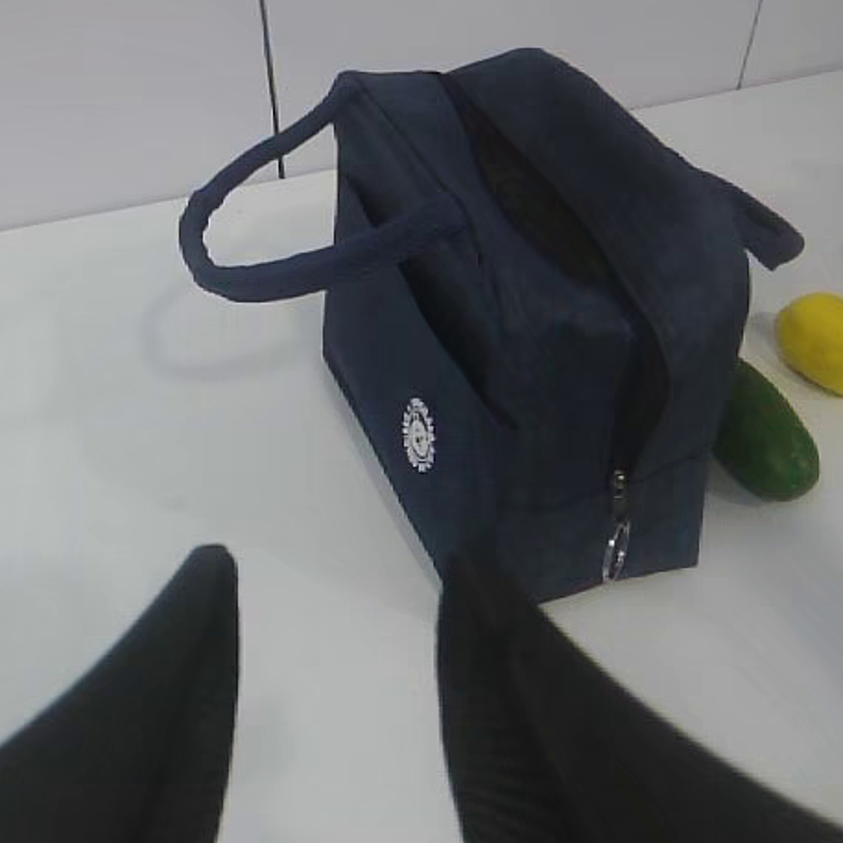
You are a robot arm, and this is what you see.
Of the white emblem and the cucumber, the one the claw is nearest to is the white emblem.
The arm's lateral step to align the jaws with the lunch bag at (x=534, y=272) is 8 cm right.
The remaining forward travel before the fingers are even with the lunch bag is 23 cm.
